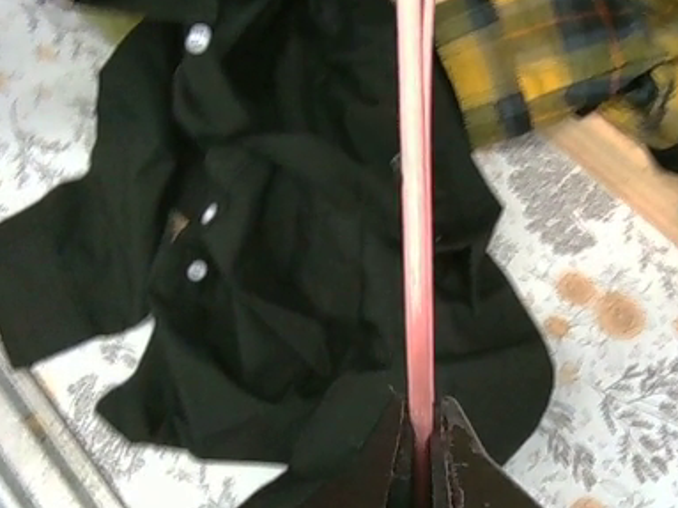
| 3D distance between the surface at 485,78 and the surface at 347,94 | 5in |
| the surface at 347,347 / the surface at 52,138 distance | 12in |
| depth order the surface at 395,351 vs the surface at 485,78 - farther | the surface at 485,78 |
